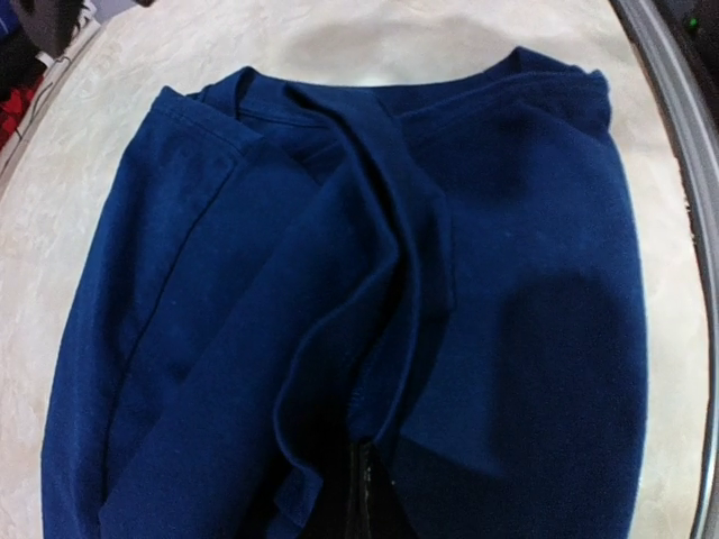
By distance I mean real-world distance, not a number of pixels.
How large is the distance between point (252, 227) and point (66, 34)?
0.09 m

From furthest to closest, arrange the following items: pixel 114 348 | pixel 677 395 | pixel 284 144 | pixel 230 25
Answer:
pixel 230 25, pixel 284 144, pixel 114 348, pixel 677 395

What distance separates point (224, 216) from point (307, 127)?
0.170 ft

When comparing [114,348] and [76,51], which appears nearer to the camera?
[114,348]

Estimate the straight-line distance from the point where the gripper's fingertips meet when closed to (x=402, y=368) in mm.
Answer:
28

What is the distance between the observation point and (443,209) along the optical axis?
4.58 inches

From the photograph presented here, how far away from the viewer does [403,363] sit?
0.335 ft

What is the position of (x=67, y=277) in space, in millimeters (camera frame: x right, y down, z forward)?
(-161, 8, 171)

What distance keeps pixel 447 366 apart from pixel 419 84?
0.393 ft

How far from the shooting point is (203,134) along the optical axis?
0.15 meters

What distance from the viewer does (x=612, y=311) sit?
0.09 m

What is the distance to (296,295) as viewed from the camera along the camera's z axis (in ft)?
0.34

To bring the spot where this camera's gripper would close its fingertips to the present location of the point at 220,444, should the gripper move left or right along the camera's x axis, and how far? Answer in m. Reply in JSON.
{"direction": "left", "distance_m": 0.037}

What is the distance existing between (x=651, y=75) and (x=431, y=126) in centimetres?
12.1

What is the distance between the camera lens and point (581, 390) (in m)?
0.09

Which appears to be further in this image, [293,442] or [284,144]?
[284,144]

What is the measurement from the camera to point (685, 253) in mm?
102

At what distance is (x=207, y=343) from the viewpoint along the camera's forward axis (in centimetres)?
12.5

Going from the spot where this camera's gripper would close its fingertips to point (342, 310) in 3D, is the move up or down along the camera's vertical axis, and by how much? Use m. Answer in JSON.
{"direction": "up", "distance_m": 0.040}

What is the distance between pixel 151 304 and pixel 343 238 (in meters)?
0.09

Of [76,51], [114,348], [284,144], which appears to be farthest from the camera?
[76,51]

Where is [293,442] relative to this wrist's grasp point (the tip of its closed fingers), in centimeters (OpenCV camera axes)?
(-1.7, -0.4, 0.2)

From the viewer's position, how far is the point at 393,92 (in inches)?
6.01

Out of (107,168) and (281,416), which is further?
(107,168)

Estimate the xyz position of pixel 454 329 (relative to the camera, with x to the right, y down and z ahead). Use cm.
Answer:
(2.8, 1.9, 10.6)

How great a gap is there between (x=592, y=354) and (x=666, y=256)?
0.170 ft

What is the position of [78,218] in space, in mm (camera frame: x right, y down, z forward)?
(-167, -27, 186)
